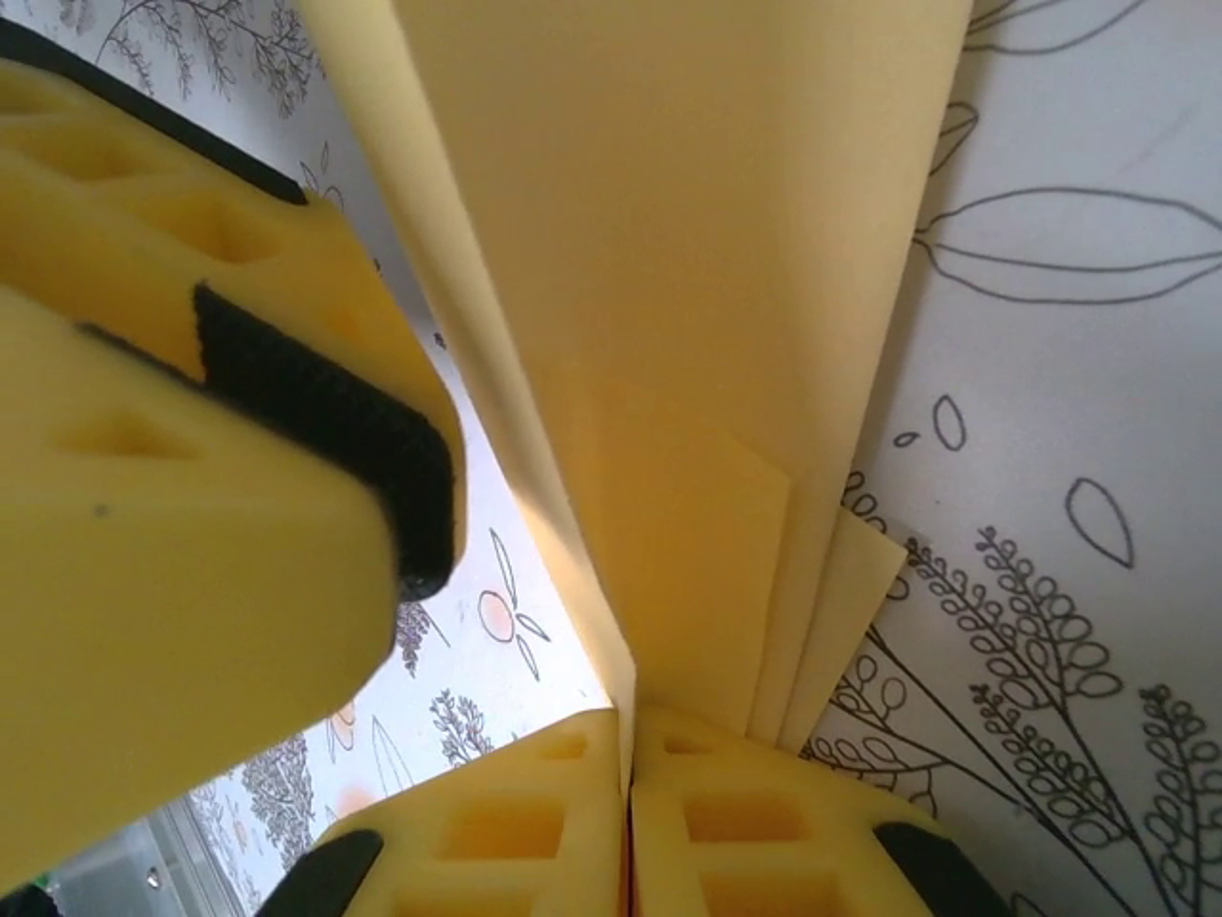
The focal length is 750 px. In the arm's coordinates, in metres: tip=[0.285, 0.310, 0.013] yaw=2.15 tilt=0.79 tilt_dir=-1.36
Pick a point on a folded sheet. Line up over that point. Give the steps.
Folded sheet: at (669, 287)
Going straight down, the gripper lands at: (640, 733)
Gap right in the picture: about 0.012 m
Gap up in the picture: about 0.055 m
Picture right, in the arm's axes = (cos(yaw), sin(yaw)) = (cos(2.15), sin(2.15)) = (-0.547, 0.837)
Picture up, in the arm's axes = (-sin(yaw), cos(yaw)) = (-0.837, -0.547)
Move = gap right * picture right + gap up * picture up = 0.012 * (-0.547, 0.837) + 0.055 * (-0.837, -0.547) = (-0.053, -0.020) m
Target = tip + move = (0.285, 0.310) + (-0.053, -0.020) = (0.232, 0.290) m
Length of the move = sqrt((-0.053)^2 + (-0.020)^2) = 0.057 m
Lined up to begin with (within 0.02 m)? 0.057 >= 0.02, so no
